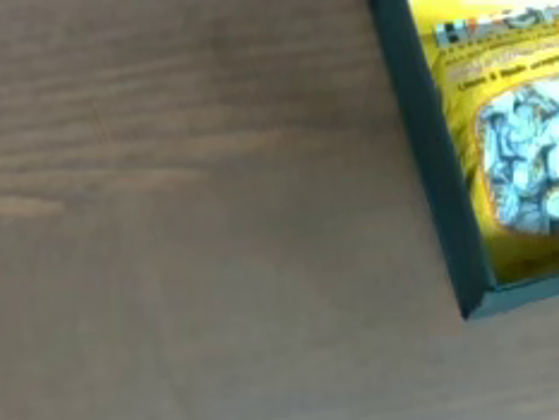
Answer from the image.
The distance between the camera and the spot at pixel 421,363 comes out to 378 mm.
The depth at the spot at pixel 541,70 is 372 mm.
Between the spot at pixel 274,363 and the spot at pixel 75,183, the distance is 140 mm.
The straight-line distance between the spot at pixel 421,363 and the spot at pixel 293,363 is 63 mm.
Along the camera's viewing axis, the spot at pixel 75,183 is 426 mm out.
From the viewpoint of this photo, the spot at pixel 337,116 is 417 mm away.
